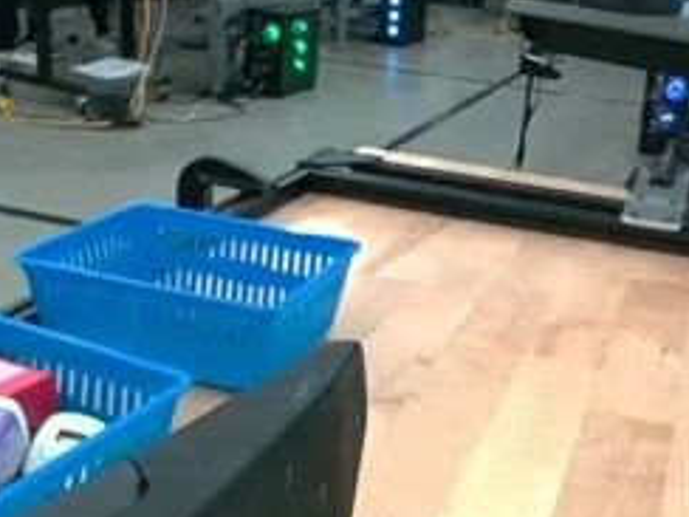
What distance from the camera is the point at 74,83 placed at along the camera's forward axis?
159.58 inches

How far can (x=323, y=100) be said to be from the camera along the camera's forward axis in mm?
4307

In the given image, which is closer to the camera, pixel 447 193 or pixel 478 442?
pixel 478 442

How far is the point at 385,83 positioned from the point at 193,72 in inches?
35.85

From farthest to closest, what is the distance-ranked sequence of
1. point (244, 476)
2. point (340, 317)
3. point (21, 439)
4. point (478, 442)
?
point (340, 317) → point (478, 442) → point (21, 439) → point (244, 476)

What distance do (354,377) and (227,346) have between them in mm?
382

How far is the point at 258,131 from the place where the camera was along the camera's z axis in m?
3.918

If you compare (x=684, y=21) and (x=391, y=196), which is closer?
(x=391, y=196)

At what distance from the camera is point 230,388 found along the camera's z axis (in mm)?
496

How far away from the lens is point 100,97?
4049 mm

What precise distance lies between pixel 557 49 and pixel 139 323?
2.928ft

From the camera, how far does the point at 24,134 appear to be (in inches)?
149.74

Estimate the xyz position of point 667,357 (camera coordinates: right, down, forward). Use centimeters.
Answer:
(20.0, 6.2, 54.4)

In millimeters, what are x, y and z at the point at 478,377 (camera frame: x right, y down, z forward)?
(77, 67, 520)

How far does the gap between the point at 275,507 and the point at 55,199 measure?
10.447 ft

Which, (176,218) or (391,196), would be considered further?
(391,196)

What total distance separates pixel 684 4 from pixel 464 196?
0.622 meters

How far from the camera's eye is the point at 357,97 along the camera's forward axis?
440.0 cm

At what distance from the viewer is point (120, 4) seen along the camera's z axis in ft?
14.047

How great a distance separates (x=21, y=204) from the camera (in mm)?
3073

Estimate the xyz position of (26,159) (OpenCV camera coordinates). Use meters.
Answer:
(-1.085, -0.356, 3.502)

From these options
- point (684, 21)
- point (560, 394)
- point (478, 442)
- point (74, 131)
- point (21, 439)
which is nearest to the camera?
point (21, 439)

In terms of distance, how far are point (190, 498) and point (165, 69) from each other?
4559mm
